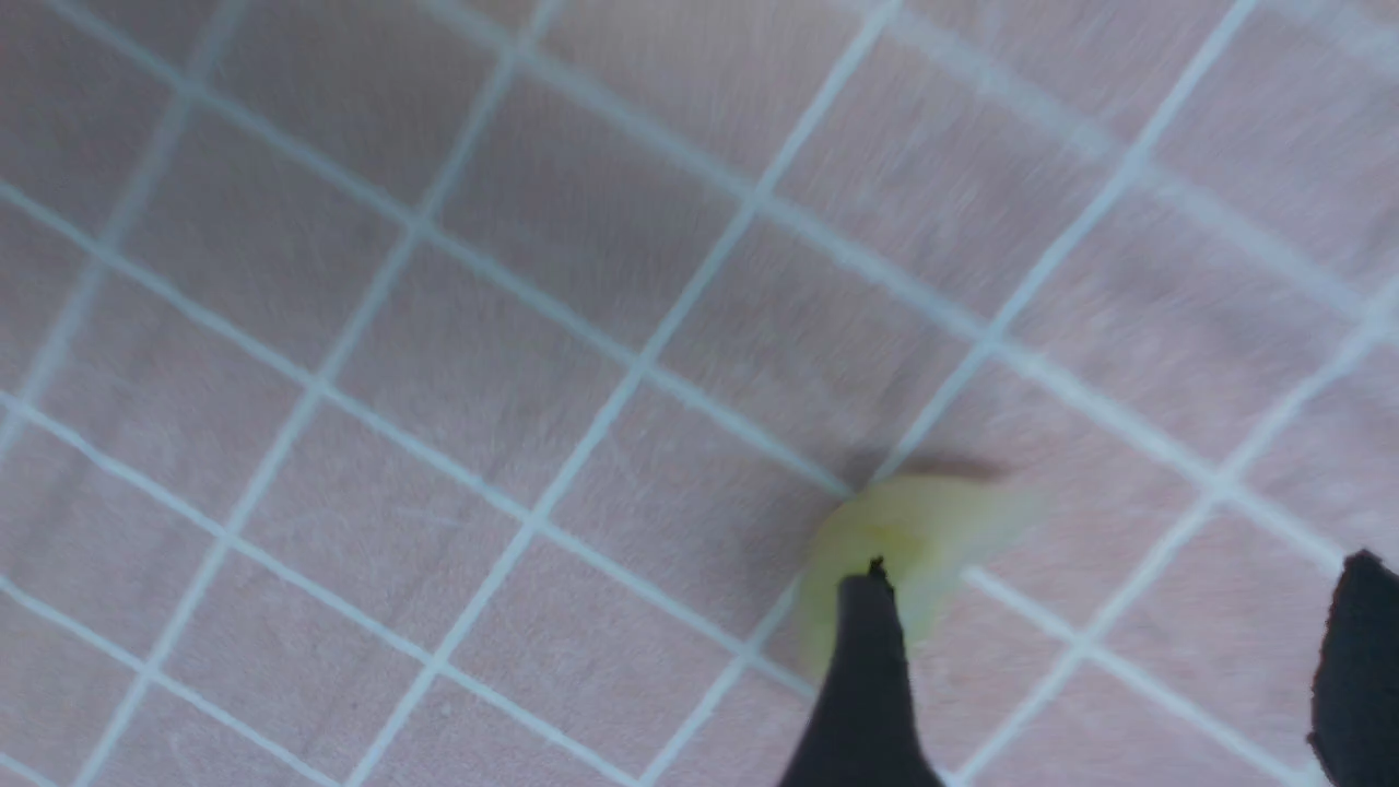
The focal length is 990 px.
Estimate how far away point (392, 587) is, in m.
0.201
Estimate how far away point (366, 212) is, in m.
0.184
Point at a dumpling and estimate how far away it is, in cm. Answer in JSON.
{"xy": [912, 530], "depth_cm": 18.6}
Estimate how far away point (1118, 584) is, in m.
0.185
